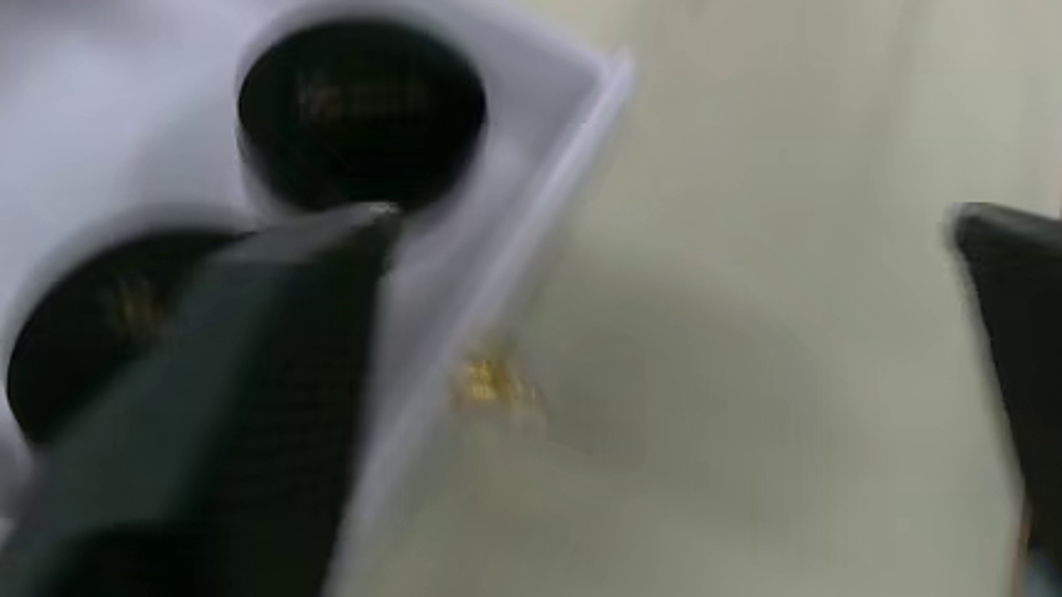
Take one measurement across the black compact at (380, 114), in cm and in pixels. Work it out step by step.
Actual size ≈ 4.8 cm
Edges: (240, 114), (486, 114)
Size in pixels = 486 - 240 = 246 px
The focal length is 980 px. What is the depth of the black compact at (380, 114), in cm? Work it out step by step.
Depth = focal length · actual size / size in pixels = 980 · 4.8 / 246 = 19.1 cm
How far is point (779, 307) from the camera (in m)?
0.233
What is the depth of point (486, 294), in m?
0.193
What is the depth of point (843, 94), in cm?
28.6
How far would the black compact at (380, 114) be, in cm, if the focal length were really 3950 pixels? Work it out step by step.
Depth = focal length · actual size / size in pixels = 3950 · 4.8 / 246 = 77.1 cm
